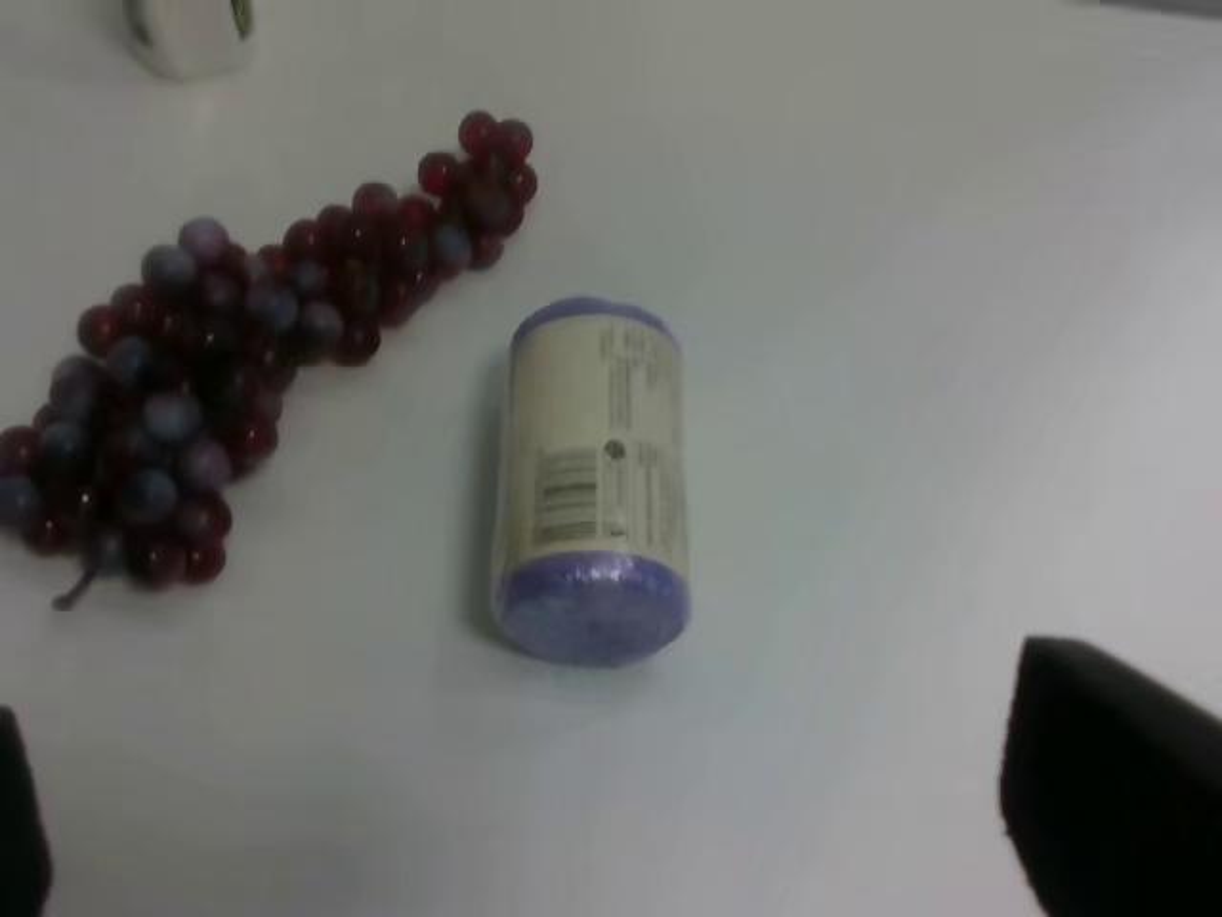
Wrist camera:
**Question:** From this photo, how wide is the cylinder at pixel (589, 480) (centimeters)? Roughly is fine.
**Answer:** 6 centimeters.

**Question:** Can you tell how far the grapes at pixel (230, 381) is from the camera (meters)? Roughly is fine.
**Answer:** 0.40 meters.

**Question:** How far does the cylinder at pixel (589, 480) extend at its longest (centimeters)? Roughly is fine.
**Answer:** 12 centimeters.

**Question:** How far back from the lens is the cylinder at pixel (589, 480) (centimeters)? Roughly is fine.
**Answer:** 36 centimeters.

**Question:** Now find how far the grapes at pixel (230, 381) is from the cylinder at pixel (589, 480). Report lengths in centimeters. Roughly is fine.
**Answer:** 13 centimeters.

